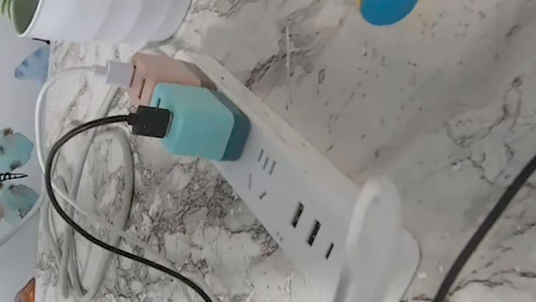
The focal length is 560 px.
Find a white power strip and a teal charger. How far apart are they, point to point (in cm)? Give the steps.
White power strip: at (291, 187), depth ≈ 27.8 cm
Teal charger: at (208, 131), depth ≈ 30.4 cm
Gap in the image plane ≈ 4.9 cm
Depth gap = 30.4 − 27.8 = 2.6 cm
Straight-line distance = √(gap in the image plane² + depth gap²) = √(4.9² + 2.6²) = 5.5 cm
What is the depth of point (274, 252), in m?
0.326
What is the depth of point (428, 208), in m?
0.241
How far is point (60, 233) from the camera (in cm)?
66.2
